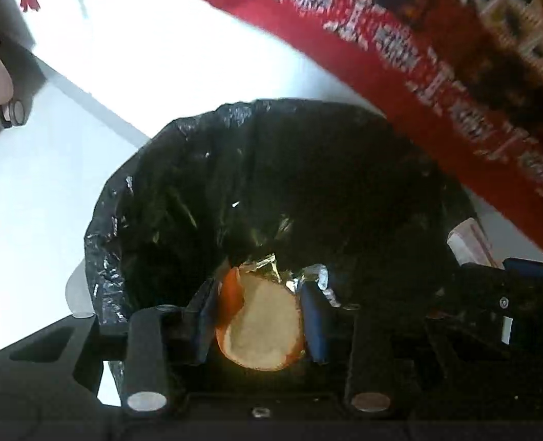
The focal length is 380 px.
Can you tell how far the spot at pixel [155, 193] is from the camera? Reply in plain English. The spot at pixel [155, 193] sits 24.2 centimeters from the camera.
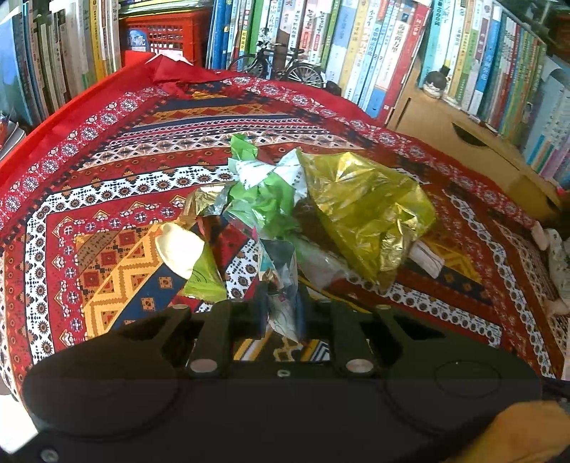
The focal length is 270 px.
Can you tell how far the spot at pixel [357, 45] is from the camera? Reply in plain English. The spot at pixel [357, 45] sits 36.0 centimeters from the camera.
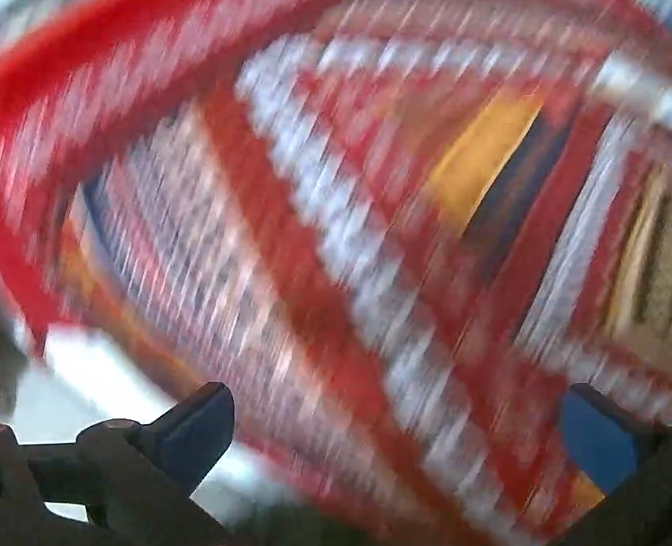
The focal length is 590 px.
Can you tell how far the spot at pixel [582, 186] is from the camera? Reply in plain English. The spot at pixel [582, 186] sits 40.4 centimeters from the camera.
